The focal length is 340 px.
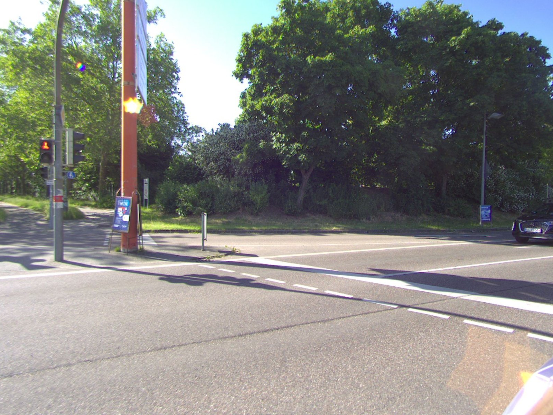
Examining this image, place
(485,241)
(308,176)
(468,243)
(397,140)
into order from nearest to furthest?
(468,243)
(485,241)
(397,140)
(308,176)

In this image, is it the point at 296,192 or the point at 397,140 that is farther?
the point at 296,192

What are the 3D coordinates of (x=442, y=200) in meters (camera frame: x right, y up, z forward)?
(10.75, 0.47, 22.43)

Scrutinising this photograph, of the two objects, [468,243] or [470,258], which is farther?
[468,243]

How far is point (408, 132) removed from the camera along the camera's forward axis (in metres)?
20.7

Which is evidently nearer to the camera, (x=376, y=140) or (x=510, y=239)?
(x=510, y=239)

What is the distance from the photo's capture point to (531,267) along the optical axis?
25.2 feet

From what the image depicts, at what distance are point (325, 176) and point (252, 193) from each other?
227 inches

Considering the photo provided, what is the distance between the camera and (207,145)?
22.8 m

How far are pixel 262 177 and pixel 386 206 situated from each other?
301 inches

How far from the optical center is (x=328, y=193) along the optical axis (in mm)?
20161

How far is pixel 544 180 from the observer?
2875 centimetres

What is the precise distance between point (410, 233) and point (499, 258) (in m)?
6.79

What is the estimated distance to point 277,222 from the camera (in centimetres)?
1768

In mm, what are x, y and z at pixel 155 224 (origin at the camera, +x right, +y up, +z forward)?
(-5752, -793, 16126)

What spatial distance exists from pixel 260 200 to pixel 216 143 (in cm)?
626

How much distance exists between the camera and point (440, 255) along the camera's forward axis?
9.23 m

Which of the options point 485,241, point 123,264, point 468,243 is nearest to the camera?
point 123,264

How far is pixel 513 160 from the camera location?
29.8 metres

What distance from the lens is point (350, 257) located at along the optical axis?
349 inches

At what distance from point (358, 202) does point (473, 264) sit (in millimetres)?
11688

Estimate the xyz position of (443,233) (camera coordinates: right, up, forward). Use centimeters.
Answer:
(761, -113, 1581)

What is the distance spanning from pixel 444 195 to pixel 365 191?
5.05m
